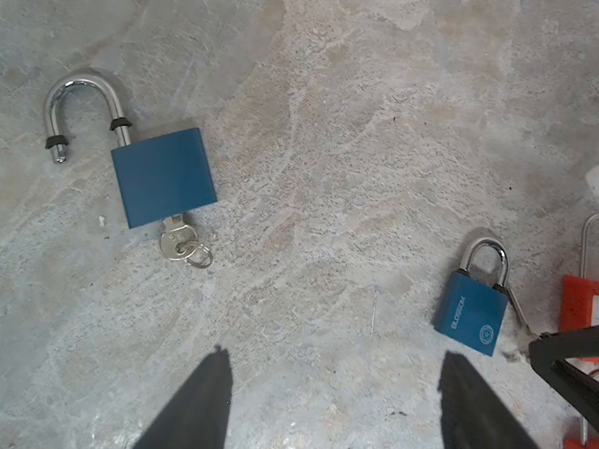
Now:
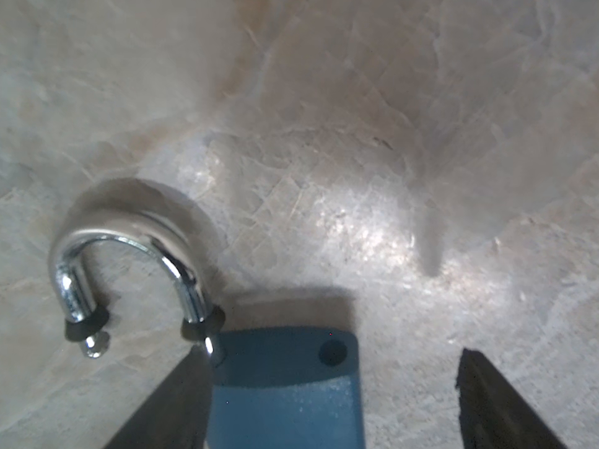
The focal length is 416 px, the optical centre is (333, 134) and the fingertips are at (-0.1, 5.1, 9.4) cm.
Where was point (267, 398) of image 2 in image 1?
[156, 145]
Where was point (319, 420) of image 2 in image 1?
[188, 156]
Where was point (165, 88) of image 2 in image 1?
[104, 27]
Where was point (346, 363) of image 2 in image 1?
[193, 129]
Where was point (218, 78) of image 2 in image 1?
[125, 21]
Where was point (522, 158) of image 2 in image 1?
[249, 38]
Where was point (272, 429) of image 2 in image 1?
[161, 170]
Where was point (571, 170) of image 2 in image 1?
[269, 41]
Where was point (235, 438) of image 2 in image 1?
[140, 178]
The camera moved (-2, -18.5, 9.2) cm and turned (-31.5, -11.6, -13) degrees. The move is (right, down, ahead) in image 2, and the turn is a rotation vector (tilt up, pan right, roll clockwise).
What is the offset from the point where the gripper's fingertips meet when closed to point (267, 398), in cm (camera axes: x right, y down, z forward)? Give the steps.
Match in image 1: (156, 145)
Lens distortion: small
With the camera's turn undone = (156, 145) rotated by (31.5, 11.6, 13) degrees = (259, -135)
Disparity in y = -135 − 398 = -533 px
Pixels from centre = -135 − 134 = -269 px
Depth = (focal length × move down − pixels from centre × move ahead) ÷ disparity = (416 × (-18.5) − (-269) × 9.2) ÷ (-533) = (-7696 − (-2474.8)) ÷ (-533) = -5221.2 ÷ (-533) = 9.8 cm
Right of the camera ≈ -1.5 cm
Down from the camera ≈ 5.8 cm
From the fingertips = (right, down, depth) − fingertips = (-1.5, 5.8, 9.8) − (-0.1, 5.1, 9.4) = (-1.4, 0.7, 0.4) cm
Would the fingertips close on that exact spot? yes
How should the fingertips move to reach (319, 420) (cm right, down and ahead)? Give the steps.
Match in image 1: (188, 156)
Lens distortion: small
With the camera's turn undone = (188, 156) rotated by (31.5, 11.6, 13) degrees = (291, -114)
Disparity in y = -114 − 420 = -534 px
Pixels from centre = -114 − 134 = -248 px
Depth = (focal length × move down − pixels from centre × move ahead) ÷ disparity = (416 × (-18.5) − (-248) × 9.2) ÷ (-534) = (-7696 − (-2281.6)) ÷ (-534) = -5414.4 ÷ (-534) = 10.1 cm
Right of the camera ≈ -0.3 cm
Down from the camera ≈ 6.5 cm
From the fingertips = (right, down, depth) − fingertips = (-0.3, 6.5, 10.1) − (-0.1, 5.1, 9.4) = (-0.2, 1.4, 0.7) cm
Would the fingertips close on that exact spot? maybe
